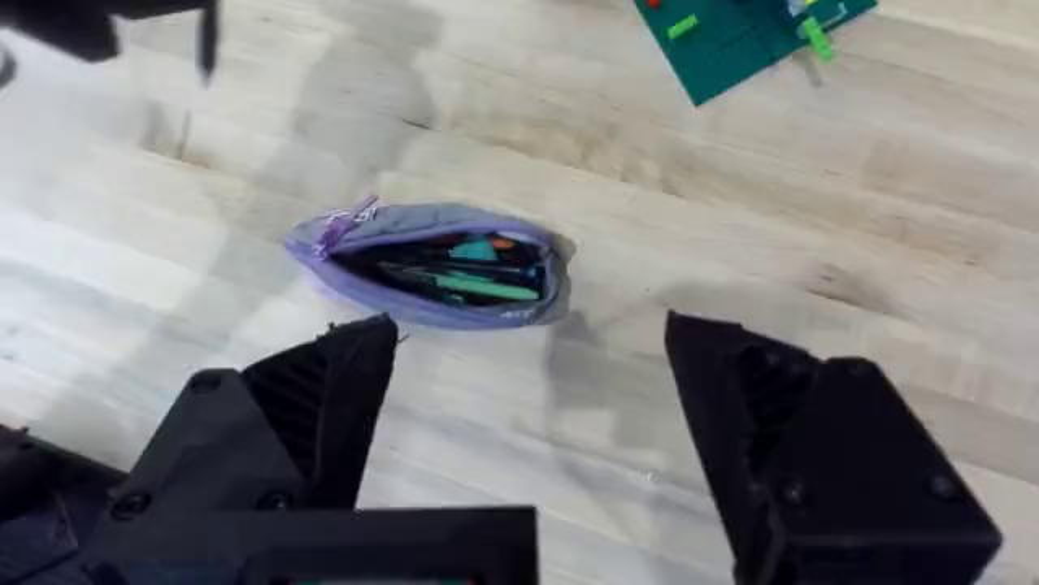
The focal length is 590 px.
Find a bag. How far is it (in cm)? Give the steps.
Pixel: (341, 242)
Opposite edges: (288, 238), (559, 283)
Apparent size = sqrt((559 - 288)^2 + (283 - 238)^2) = 275 px
Actual size: about 21.0 cm
Depth = focal length * actual size / apparent size = 590 * 21.0 / 275 = 45.1 cm
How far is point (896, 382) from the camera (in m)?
0.460
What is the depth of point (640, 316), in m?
0.488
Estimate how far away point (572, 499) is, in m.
0.490
